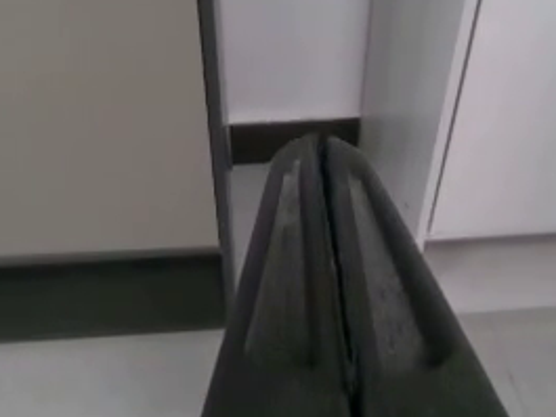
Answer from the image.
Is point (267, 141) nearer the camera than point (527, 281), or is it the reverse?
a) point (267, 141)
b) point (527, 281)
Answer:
b) point (527, 281)
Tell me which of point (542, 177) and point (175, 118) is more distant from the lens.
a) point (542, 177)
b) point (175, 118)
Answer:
a) point (542, 177)
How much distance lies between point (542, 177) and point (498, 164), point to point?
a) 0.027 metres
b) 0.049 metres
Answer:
b) 0.049 metres
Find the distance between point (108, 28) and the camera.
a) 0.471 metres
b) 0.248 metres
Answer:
a) 0.471 metres
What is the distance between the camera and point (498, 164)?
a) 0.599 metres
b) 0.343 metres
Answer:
a) 0.599 metres
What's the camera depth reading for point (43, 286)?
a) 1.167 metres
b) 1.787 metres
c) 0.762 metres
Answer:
c) 0.762 metres
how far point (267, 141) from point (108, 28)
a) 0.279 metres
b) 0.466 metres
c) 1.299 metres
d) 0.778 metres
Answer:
b) 0.466 metres
